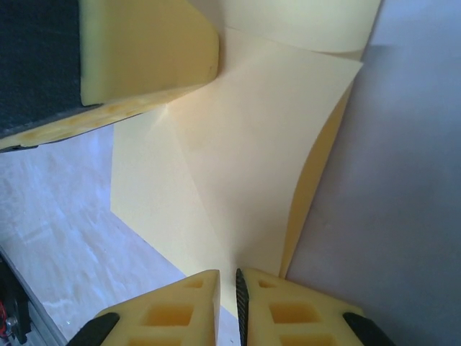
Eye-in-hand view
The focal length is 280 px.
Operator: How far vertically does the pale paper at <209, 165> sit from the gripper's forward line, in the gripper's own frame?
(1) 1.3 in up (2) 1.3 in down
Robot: (1)
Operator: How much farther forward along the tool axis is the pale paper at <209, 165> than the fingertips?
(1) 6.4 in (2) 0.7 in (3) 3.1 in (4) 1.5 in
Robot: (2)
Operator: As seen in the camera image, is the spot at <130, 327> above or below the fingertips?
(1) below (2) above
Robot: (1)
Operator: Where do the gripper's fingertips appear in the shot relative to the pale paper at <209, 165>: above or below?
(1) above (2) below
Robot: (2)
